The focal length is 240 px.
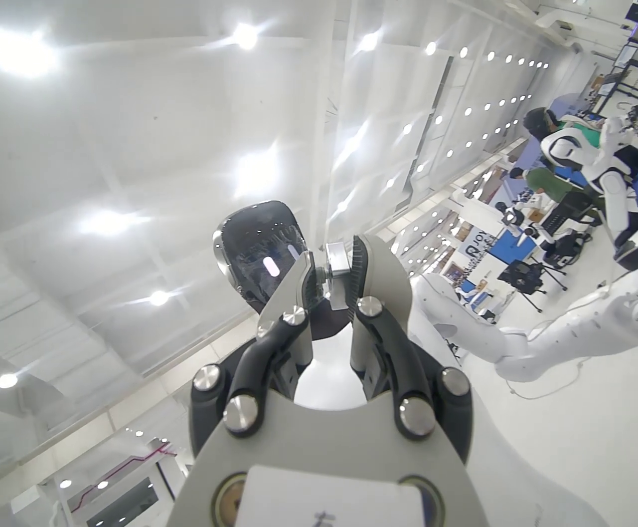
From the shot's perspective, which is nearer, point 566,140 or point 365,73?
point 566,140

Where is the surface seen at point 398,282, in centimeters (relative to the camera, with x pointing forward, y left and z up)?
(10.3, -3.1, -1.2)

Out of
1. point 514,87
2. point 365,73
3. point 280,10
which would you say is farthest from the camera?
point 514,87

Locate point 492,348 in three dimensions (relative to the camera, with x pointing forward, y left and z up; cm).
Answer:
(56.4, -39.1, -22.5)

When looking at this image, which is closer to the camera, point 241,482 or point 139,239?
point 241,482

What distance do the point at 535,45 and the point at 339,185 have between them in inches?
271.20

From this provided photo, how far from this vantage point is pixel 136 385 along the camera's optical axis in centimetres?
432.7

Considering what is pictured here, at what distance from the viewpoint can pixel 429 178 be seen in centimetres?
667.5

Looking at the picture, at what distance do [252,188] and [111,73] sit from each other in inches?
84.46

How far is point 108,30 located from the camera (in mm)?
2022

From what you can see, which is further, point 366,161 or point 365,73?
point 366,161

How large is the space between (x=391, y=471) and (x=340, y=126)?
4.71 m

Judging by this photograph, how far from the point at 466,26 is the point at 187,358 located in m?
8.68

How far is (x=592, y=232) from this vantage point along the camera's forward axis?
3.73 metres

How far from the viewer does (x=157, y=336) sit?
168.57 inches

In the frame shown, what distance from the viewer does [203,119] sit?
2.98 metres

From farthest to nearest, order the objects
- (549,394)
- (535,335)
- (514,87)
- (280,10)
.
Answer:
(514,87) > (280,10) > (549,394) > (535,335)

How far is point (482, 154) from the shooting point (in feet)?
24.68

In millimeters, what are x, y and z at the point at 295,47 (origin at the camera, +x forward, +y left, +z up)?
(3105, 439, 2776)

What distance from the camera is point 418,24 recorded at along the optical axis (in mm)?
3881

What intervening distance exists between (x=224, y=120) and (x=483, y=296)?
5.82 meters

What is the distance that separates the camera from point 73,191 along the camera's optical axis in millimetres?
2567

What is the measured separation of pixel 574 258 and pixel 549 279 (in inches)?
19.61
